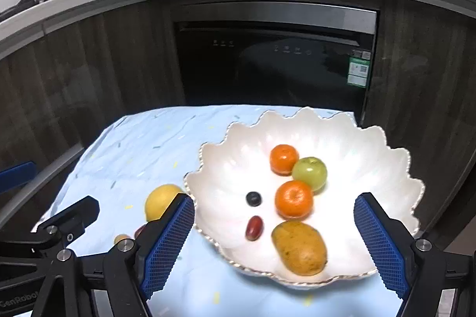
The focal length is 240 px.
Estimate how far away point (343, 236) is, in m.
0.259
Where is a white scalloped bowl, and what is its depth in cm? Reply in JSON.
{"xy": [372, 150], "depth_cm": 33.2}
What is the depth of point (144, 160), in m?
0.383
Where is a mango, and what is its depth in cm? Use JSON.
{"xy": [299, 247], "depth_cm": 21.3}
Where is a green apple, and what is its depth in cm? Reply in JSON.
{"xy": [310, 172], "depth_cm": 30.1}
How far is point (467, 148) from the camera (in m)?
0.445
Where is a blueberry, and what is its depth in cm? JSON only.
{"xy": [253, 199], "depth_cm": 30.3}
